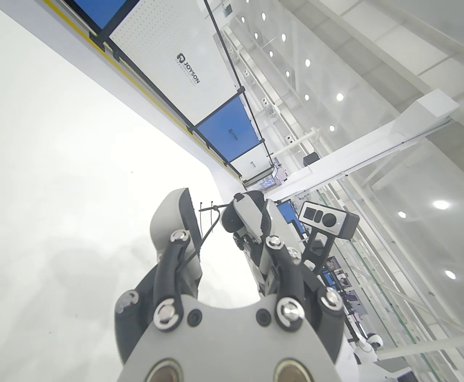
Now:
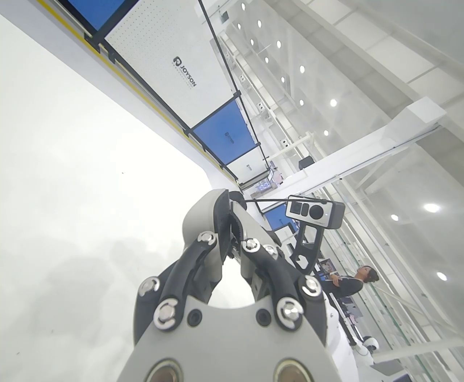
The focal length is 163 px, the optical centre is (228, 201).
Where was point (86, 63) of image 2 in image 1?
[91, 62]
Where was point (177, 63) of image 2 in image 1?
[181, 60]
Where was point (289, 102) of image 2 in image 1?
[294, 97]
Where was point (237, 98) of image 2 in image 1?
[241, 94]
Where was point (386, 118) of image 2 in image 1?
[394, 112]
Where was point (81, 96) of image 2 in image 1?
[88, 98]
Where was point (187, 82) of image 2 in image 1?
[190, 79]
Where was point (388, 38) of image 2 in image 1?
[396, 30]
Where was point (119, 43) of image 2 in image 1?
[123, 41]
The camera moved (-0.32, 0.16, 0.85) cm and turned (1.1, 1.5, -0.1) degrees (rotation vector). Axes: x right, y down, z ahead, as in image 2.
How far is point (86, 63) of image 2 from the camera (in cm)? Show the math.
In image 1: (91, 62)
Lens distortion: too large to triangulate
Estimated depth ≈ 126.2 cm
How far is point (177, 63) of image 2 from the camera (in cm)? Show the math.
In image 1: (181, 60)
Lens distortion: small
Without the rotation = (181, 60) rotated by (-1.1, -1.5, 0.1) degrees = (177, 64)
Disparity in y = 64 - 63 = 1 px, too small to triangulate
Estimated depth ≈ 171.1 cm
